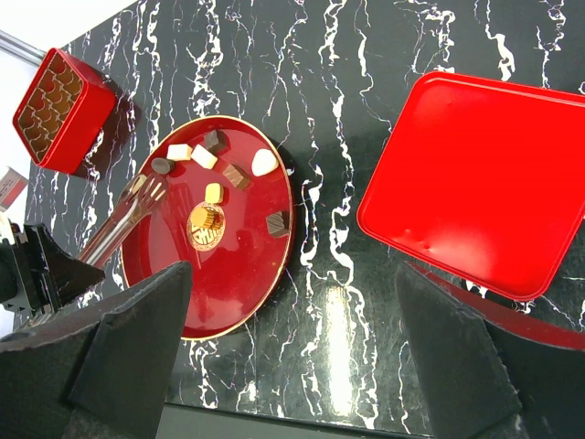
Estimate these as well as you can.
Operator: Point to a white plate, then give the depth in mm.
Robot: not visible
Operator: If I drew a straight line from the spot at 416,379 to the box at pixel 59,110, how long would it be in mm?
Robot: around 761 millimeters
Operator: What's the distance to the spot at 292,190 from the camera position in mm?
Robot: around 422 millimeters
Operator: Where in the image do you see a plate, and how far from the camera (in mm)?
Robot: 229,293, 462 millimeters
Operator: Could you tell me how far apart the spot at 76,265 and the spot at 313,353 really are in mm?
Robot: around 292 millimeters
